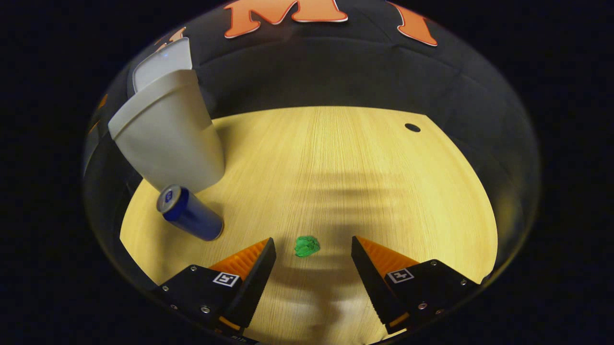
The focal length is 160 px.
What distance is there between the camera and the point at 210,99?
1.417 feet

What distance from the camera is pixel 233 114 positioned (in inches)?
20.67

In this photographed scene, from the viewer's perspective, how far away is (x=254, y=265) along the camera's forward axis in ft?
0.30

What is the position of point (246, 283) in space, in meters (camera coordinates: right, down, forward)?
(-0.038, 0.075, 0.068)

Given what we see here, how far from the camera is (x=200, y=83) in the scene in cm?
36.0

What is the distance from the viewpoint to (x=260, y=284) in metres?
0.09

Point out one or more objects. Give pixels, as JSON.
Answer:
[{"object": "bin", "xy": [165, 136]}, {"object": "small green crumpled paper", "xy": [306, 245]}, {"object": "blue pop can", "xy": [189, 214]}, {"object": "wooden desk", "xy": [345, 163]}]

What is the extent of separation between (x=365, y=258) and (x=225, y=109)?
2.137 feet

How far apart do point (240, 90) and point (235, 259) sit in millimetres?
589

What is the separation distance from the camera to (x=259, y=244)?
0.13 meters

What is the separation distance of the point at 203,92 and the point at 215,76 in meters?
0.08

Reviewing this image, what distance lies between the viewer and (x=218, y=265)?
8.4 centimetres

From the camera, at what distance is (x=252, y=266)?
0.09 metres

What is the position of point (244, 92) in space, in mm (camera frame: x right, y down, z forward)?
(-230, -349, 461)

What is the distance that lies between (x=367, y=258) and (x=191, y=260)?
0.26 metres
